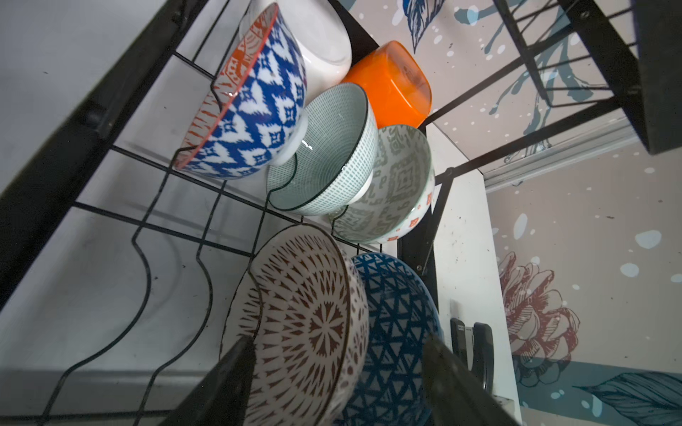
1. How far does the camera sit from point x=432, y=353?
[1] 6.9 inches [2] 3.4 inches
[2]
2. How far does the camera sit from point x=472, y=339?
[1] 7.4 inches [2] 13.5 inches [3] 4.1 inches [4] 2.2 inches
[2]
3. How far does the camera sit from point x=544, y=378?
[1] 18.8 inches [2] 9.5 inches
[1]
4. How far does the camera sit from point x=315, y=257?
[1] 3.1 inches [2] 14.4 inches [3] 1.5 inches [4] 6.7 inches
[4]
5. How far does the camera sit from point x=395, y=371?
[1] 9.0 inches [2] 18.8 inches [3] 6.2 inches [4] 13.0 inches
[3]
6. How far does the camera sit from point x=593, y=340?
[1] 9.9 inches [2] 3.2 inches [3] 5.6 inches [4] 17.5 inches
[4]
